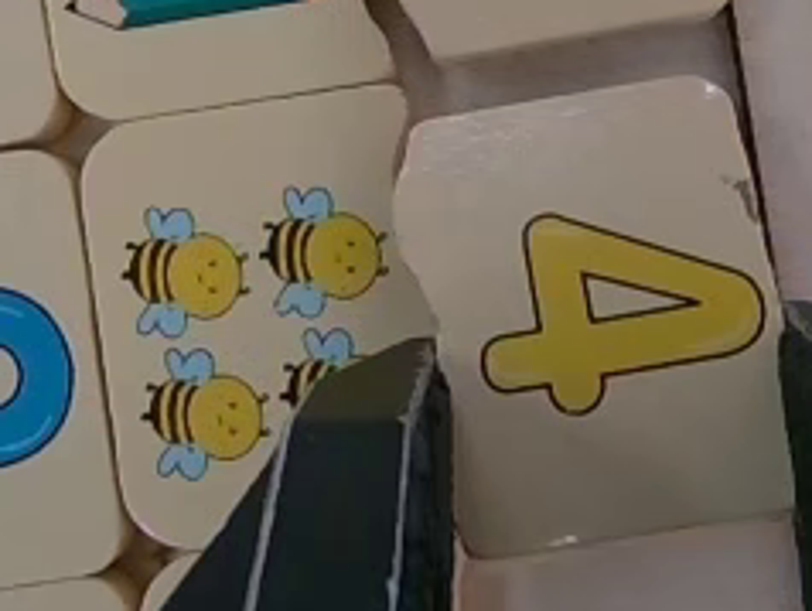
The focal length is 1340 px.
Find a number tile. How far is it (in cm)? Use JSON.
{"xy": [581, 230], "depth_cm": 10.0}
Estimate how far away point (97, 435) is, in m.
0.109
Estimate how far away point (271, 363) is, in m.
0.108
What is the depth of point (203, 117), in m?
0.108
